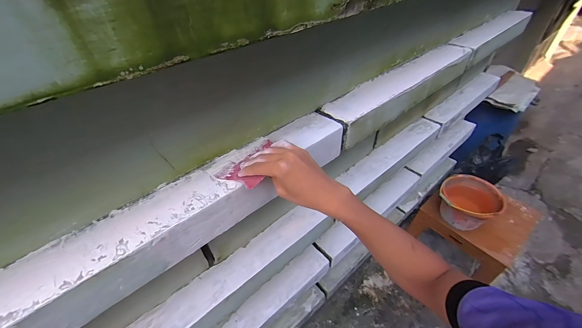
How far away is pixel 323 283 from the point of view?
1.100m

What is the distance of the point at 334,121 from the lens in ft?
1.708

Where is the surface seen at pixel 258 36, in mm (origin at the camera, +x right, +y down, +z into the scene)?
(-36, -141, 274)

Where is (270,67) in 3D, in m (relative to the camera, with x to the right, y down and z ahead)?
(-0.037, -0.172, 0.443)

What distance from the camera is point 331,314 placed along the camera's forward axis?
1429 mm

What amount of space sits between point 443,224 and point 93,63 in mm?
1581

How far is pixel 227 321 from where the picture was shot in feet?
2.443

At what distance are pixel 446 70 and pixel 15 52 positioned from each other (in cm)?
87.6

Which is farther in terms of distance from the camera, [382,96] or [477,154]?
[477,154]

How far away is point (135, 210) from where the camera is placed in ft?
1.205

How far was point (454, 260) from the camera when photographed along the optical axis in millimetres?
1688

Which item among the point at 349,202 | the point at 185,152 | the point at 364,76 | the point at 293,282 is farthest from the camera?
the point at 293,282

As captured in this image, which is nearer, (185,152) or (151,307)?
(185,152)

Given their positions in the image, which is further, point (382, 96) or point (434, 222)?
point (434, 222)

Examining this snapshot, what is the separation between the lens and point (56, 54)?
0.179 metres

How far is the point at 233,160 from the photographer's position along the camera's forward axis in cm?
43.8

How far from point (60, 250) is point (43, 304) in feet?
0.227

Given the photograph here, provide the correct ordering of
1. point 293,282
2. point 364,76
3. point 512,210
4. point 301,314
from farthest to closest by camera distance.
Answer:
point 512,210 → point 301,314 → point 293,282 → point 364,76

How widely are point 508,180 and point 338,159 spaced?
2249mm

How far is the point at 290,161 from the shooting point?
343mm

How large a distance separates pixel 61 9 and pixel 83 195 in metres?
0.258

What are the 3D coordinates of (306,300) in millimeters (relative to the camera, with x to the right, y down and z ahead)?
(65, 571, 1041)

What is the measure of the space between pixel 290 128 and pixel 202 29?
0.962ft
